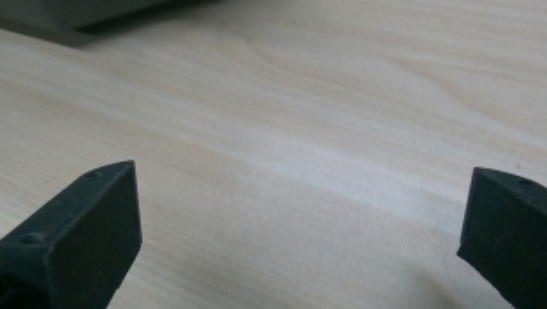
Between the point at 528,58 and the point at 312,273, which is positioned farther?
the point at 528,58

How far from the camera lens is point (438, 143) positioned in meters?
0.166

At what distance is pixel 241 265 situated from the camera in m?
0.134

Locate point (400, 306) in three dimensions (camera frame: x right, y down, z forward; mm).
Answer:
(40, 49, 123)

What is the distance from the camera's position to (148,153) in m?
0.173

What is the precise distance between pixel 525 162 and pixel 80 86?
0.221 metres

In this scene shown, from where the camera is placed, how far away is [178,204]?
0.153 m

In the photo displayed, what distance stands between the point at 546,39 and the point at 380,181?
0.143 meters

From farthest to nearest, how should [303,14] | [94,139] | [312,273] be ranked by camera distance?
1. [303,14]
2. [94,139]
3. [312,273]

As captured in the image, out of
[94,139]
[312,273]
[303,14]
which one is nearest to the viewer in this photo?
[312,273]

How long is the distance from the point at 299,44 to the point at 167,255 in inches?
5.68

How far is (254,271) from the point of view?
0.133m

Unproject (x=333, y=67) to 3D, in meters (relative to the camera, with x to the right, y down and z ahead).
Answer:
(0.032, -0.047, 0.208)

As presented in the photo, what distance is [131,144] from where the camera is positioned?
17.8 centimetres

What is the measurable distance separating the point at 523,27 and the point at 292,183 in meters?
0.174

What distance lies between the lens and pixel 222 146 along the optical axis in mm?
173

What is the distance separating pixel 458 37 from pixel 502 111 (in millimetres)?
63

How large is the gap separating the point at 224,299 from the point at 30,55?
8.24 inches

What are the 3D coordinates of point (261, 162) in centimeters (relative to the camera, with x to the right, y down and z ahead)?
(-0.5, 0.3, 16.5)

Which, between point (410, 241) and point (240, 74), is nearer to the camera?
point (410, 241)

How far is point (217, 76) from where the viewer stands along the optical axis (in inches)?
8.21

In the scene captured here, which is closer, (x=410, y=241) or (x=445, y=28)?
(x=410, y=241)

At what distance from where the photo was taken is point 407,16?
239 millimetres
